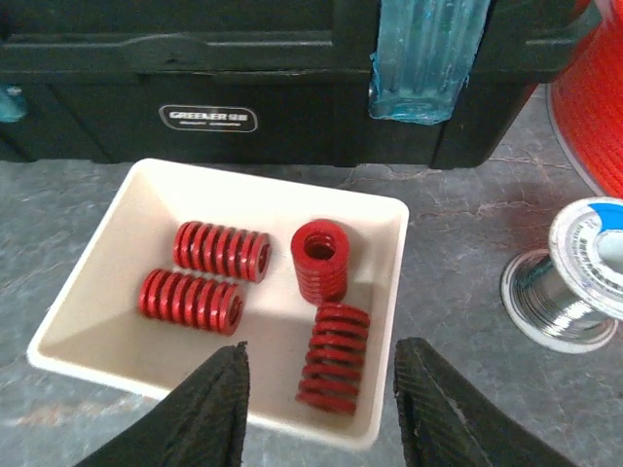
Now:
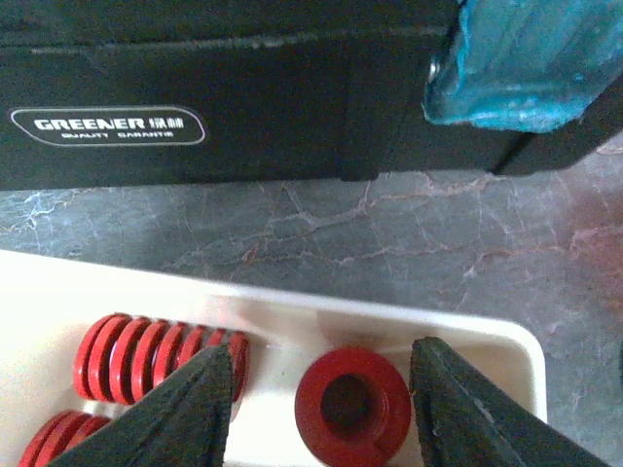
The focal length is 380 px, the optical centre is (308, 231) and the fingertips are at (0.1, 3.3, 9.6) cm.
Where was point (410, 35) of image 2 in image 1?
[354, 72]
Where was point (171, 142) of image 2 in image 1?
[237, 130]
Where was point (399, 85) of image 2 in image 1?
[356, 99]
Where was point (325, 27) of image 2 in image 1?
[318, 67]
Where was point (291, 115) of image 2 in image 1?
[302, 117]
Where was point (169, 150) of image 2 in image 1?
[236, 136]
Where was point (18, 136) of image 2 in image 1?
[159, 122]
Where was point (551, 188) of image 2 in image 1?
[469, 179]
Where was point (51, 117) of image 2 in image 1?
[179, 110]
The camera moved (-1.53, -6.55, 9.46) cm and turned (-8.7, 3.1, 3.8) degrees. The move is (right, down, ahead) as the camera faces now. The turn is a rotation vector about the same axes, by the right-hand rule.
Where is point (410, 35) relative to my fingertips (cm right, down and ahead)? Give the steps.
Match in image 1: (354, 72)
Lens distortion: small
With the camera's turn undone = (354, 72) rotated by (8.7, -3.1, -3.8) degrees = (323, -2)
Disparity in x = 323 - 410 = -87 px
Pixels from centre = 323 - 308 = 15 px
Depth = (focal length * move right - pixels from centre * move ahead) / disparity = (380 * (-1.53) - 15 * 9.46) / (-87) = (-581.4 - 141.9) / (-87) = -723.3 / (-87) = 8.3 cm
Right of the camera = (x - centre x) * depth / focal length = (410 - 308) * 8.3 / 380 = 2.2 cm
Down from the camera = (y - centre y) * depth / focal length = (35 - 231) * 8.3 / 380 = -4.3 cm
Offset = (right, down, depth) - fingertips = (2.2, -4.3, 8.3) - (0.1, 3.3, 9.6) = (2.1, -7.6, -1.3) cm
Between the fingers? no
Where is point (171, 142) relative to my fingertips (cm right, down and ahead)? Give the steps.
Match in image 1: (237, 130)
Lens distortion: small
With the camera's turn undone = (237, 130) rotated by (8.7, -3.1, -3.8) degrees = (202, 70)
Disparity in y = 70 - 142 = -72 px
Pixels from centre = 70 - 231 = -161 px
Depth = (focal length * move down - pixels from centre * move ahead) / disparity = (380 * (-6.55) - (-161) * 9.46) / (-72) = (-2489 - (-1523.06)) / (-72) = -965.94 / (-72) = 13.4 cm
Right of the camera = (x - centre x) * depth / focal length = (171 - 308) * 13.4 / 380 = -4.8 cm
Down from the camera = (y - centre y) * depth / focal length = (142 - 231) * 13.4 / 380 = -3.1 cm
Offset = (right, down, depth) - fingertips = (-4.8, -3.1, 13.4) - (0.1, 3.3, 9.6) = (-4.9, -6.4, 3.8) cm
Between the fingers? no
